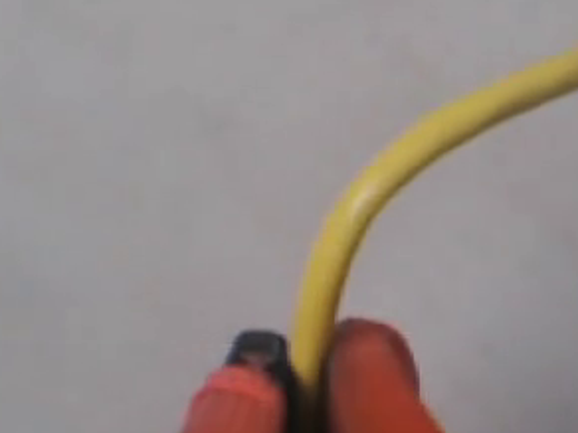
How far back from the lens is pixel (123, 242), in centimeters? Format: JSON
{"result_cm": 19}

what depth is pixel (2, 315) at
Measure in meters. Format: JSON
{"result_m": 0.20}

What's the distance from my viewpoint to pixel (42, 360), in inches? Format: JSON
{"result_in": 8}

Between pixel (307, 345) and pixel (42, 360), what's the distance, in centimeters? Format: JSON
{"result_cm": 11}

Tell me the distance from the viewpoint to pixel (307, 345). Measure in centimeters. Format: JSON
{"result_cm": 11}

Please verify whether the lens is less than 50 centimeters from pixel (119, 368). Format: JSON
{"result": true}

